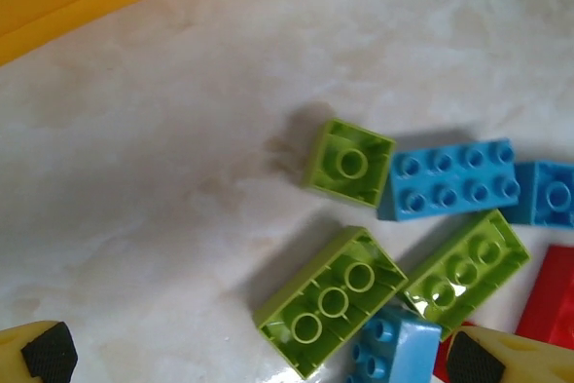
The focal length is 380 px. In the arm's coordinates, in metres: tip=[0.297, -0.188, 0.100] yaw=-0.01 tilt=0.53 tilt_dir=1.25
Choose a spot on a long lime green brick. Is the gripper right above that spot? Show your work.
Long lime green brick: pixel (332, 300)
Spot straight below the gripper: (225, 285)
Gap right in the image ≈ 0.047 m
Gap up in the image ≈ -0.006 m
Image right, in the arm's axes = (cos(yaw), sin(yaw)) = (cos(-0.01), sin(-0.01)) = (1.000, -0.010)
Image up, in the arm's axes = (-sin(yaw), cos(yaw)) = (0.010, 1.000)
Move = gap right · image right + gap up · image up = 0.047 · (1.000, -0.010) + (-0.006) · (0.010, 1.000) = (0.047, -0.006) m
New position = tip + move = (0.297, -0.188) + (0.047, -0.006) = (0.344, -0.194) m
Distance to move = √(0.047² + (-0.006)²) = 0.047 m
Lined up (within 0.02 m)? 0.047 ≥ 0.02, so no
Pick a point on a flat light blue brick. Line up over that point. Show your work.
Flat light blue brick: pixel (449, 178)
Spot straight below the gripper: (225, 285)
Gap right in the image ≈ 0.101 m
Gap up in the image ≈ 0.051 m
Image right, in the arm's axes = (cos(yaw), sin(yaw)) = (cos(-0.01), sin(-0.01)) = (1.000, -0.010)
Image up, in the arm's axes = (-sin(yaw), cos(yaw)) = (0.010, 1.000)
Move = gap right · image right + gap up · image up = 0.101 · (1.000, -0.010) + 0.051 · (0.010, 1.000) = (0.102, 0.050) m
New position = tip + move = (0.297, -0.188) + (0.102, 0.050) = (0.399, -0.138) m
Distance to move = √(0.102² + 0.050²) = 0.114 m
Lined up to begin with (within 0.02 m)? 0.114 ≥ 0.02, so no
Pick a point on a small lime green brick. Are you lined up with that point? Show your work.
Small lime green brick: pixel (349, 163)
Spot straight below the gripper: (225, 285)
Gap right in the image ≈ 0.054 m
Gap up in the image ≈ 0.058 m
Image right, in the arm's axes = (cos(yaw), sin(yaw)) = (cos(-0.01), sin(-0.01)) = (1.000, -0.010)
Image up, in the arm's axes = (-sin(yaw), cos(yaw)) = (0.010, 1.000)
Move = gap right · image right + gap up · image up = 0.054 · (1.000, -0.010) + 0.058 · (0.010, 1.000) = (0.055, 0.057) m
New position = tip + move = (0.297, -0.188) + (0.055, 0.057) = (0.352, -0.131) m
Distance to move = √(0.055² + 0.057²) = 0.079 m
Lined up (within 0.02 m)? 0.079 ≥ 0.02, so no
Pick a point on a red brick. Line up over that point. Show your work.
Red brick: pixel (556, 294)
Spot straight below the gripper: (225, 285)
Gap right in the image ≈ 0.165 m
Gap up in the image ≈ -0.005 m
Image right, in the arm's axes = (cos(yaw), sin(yaw)) = (cos(-0.01), sin(-0.01)) = (1.000, -0.010)
Image up, in the arm's axes = (-sin(yaw), cos(yaw)) = (0.010, 1.000)
Move = gap right · image right + gap up · image up = 0.165 · (1.000, -0.010) + (-0.005) · (0.010, 1.000) = (0.165, -0.007) m
New position = tip + move = (0.297, -0.188) + (0.165, -0.007) = (0.462, -0.195) m
Distance to move = √(0.165² + (-0.007)²) = 0.165 m
Lined up to begin with (within 0.02 m)? 0.165 ≥ 0.02, so no
